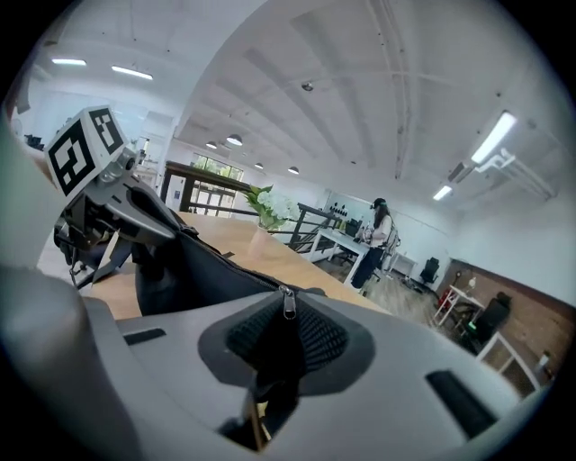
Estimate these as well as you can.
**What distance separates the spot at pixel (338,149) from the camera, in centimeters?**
444.4 centimeters

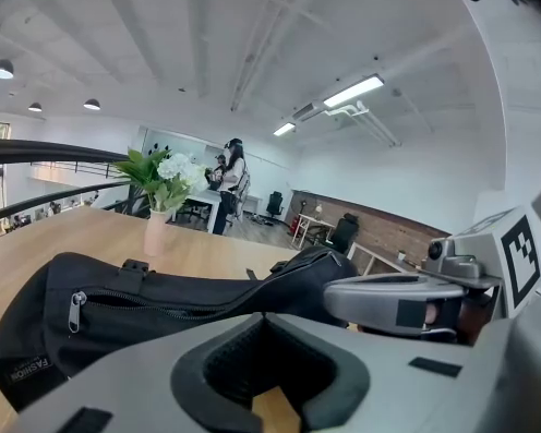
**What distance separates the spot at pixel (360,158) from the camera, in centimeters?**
345.9 centimeters

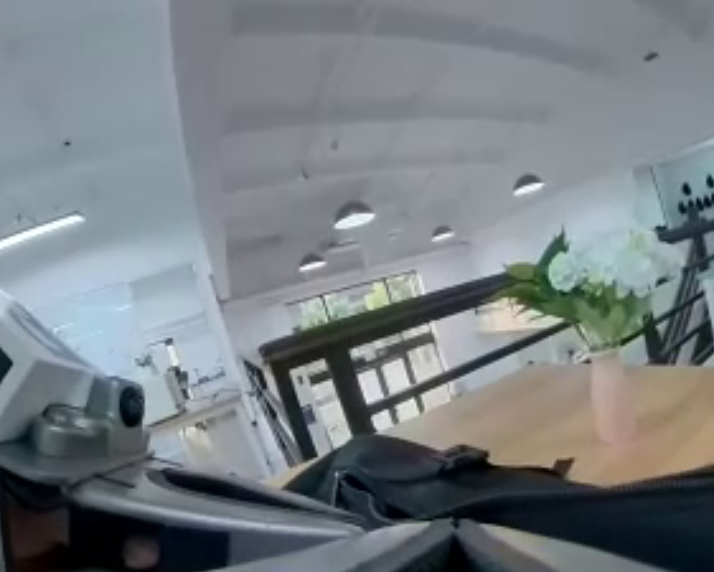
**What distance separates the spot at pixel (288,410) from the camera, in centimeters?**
89.7 centimeters

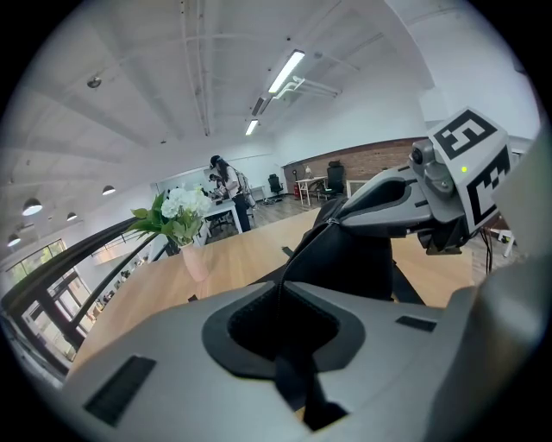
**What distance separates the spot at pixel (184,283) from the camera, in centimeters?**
35.1 centimeters

